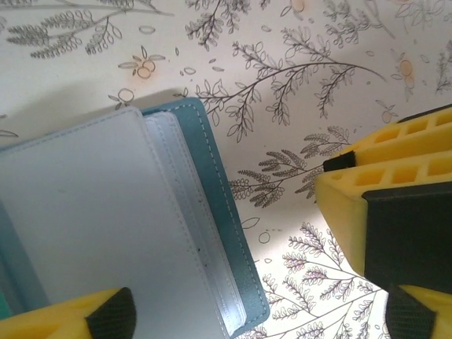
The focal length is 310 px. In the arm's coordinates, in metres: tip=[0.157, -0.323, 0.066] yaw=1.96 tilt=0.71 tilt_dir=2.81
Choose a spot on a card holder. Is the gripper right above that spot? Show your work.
Card holder: pixel (119, 237)
Spot straight below the gripper: (213, 277)
Offset right in the image ≈ -0.037 m
Offset up in the image ≈ 0.020 m
Image right, in the arm's axes = (cos(yaw), sin(yaw)) = (cos(1.96), sin(1.96)) = (-0.379, 0.925)
Image up, in the arm's axes = (-sin(yaw), cos(yaw)) = (-0.925, -0.379)
Move = offset right · image right + offset up · image up = -0.037 · (-0.379, 0.925) + 0.020 · (-0.925, -0.379) = (-0.004, -0.042) m
Goal = tip + move = (0.157, -0.323) + (-0.004, -0.042) = (0.153, -0.365) m
Length of the move = √((-0.004)² + (-0.042)²) = 0.042 m
Lined up (within 0.02 m)? 0.042 ≥ 0.02, so no
